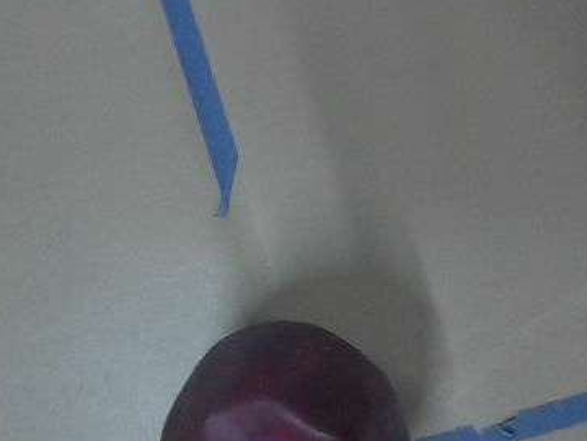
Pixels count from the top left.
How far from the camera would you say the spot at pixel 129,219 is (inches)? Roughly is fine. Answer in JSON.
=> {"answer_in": 11}
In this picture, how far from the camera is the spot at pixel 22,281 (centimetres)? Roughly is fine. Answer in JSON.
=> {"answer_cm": 28}
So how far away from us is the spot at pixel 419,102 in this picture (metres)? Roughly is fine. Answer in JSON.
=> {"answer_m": 0.26}
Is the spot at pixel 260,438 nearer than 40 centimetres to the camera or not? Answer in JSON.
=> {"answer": true}
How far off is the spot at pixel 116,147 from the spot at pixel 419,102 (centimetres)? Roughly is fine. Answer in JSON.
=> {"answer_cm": 11}
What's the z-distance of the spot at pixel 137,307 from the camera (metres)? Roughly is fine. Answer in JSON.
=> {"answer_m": 0.27}
